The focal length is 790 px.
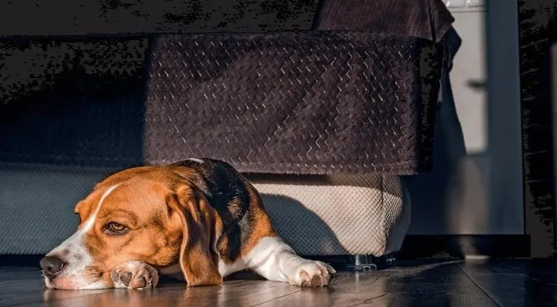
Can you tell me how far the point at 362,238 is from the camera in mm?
2365

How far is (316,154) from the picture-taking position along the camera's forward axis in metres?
2.25

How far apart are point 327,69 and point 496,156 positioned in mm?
1808

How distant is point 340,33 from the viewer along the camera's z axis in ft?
7.75

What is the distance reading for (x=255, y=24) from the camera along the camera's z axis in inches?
153

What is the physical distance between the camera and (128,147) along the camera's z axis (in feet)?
7.67

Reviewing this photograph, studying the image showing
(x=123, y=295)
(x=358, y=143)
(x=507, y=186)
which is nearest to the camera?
(x=123, y=295)

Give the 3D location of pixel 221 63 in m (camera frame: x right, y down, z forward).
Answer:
(-0.17, -0.27, 2.34)

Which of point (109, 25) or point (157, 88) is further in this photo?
point (109, 25)

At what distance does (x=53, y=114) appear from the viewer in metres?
2.43

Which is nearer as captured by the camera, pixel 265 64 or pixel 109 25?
pixel 265 64

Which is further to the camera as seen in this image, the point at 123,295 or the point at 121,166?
the point at 121,166

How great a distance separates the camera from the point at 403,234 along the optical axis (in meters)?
2.61

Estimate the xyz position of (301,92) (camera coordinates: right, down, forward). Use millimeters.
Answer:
(68, -179, 2300)

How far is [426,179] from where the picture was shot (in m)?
3.82

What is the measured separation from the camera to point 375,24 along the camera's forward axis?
11.5 ft

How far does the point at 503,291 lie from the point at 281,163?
909mm

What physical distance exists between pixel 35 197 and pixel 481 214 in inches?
85.1

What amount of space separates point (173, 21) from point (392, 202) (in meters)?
1.99

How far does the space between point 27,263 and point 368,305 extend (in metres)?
2.08

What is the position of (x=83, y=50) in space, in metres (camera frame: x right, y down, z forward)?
(-0.60, -0.32, 2.48)

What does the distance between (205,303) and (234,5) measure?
9.26 feet

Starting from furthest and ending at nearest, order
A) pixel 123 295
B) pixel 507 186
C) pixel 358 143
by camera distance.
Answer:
pixel 507 186, pixel 358 143, pixel 123 295
